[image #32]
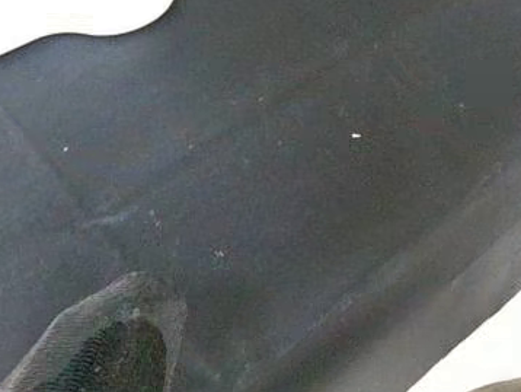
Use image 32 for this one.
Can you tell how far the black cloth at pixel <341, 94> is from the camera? The camera is separated from the black cloth at pixel <341, 94> by 10.2 inches.
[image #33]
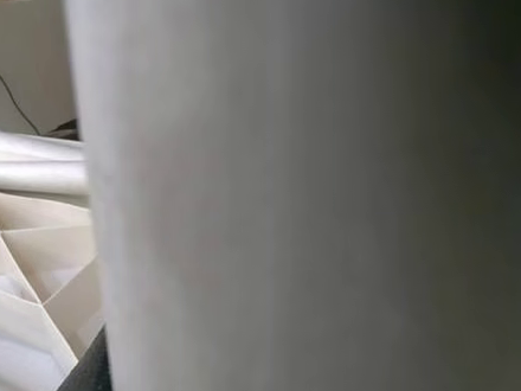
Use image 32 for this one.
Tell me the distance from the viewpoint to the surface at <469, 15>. In camera coordinates, the surface at <469, 15> has a depth of 11.0 inches.
